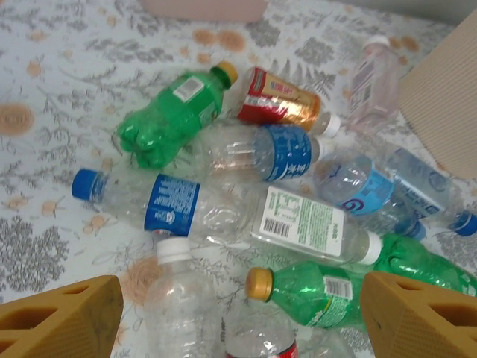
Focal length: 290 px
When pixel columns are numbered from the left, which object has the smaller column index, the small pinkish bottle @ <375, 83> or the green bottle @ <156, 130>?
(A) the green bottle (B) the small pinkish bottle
A
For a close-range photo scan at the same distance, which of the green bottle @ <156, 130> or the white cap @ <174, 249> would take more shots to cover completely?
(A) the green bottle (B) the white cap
A
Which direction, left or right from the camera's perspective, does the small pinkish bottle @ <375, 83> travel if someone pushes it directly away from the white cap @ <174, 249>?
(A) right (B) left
A
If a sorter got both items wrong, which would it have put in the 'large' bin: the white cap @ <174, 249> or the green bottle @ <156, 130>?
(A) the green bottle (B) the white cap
B
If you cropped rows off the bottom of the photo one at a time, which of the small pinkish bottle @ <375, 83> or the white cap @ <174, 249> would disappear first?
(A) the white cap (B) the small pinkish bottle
A
